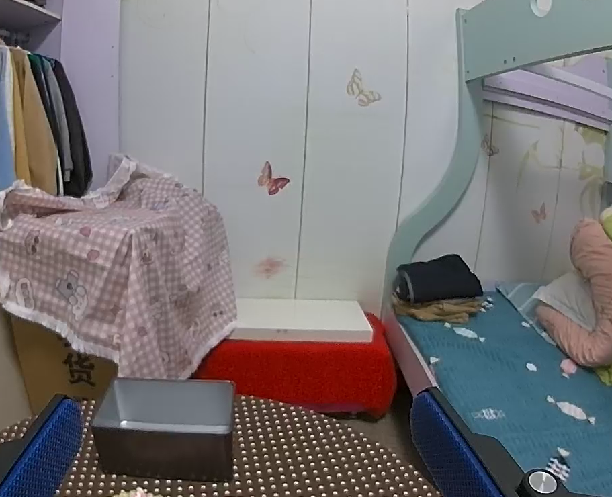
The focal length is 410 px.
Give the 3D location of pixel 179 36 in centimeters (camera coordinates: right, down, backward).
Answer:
(-47.5, -87.2, -147.2)

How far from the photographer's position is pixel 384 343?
1.524 meters

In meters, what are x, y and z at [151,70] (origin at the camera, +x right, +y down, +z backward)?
(-0.597, -0.737, -1.495)

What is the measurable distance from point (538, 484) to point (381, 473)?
0.387 meters

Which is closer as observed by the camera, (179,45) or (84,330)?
(84,330)

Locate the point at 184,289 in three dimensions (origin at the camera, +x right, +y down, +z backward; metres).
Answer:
(-0.350, 0.118, -1.159)

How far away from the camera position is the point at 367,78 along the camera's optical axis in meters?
1.571

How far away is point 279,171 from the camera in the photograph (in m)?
1.644

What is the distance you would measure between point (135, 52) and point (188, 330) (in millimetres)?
1139

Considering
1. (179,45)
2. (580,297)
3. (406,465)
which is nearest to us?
(406,465)

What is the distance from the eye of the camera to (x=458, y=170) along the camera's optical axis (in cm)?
165.2

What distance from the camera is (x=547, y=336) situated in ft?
4.557

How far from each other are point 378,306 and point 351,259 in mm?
253

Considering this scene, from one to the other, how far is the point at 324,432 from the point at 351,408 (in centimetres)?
112.9

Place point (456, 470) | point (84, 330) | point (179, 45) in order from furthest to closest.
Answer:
1. point (179, 45)
2. point (84, 330)
3. point (456, 470)

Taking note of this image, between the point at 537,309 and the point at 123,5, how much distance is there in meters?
2.083

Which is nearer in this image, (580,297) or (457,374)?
(457,374)

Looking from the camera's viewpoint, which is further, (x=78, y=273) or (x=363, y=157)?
(x=363, y=157)

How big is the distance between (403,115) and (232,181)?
29.54 inches

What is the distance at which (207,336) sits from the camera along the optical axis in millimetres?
1363

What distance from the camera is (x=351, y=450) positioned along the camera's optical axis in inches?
17.20

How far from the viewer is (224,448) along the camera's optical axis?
35.9 centimetres

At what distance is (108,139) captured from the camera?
1477 mm
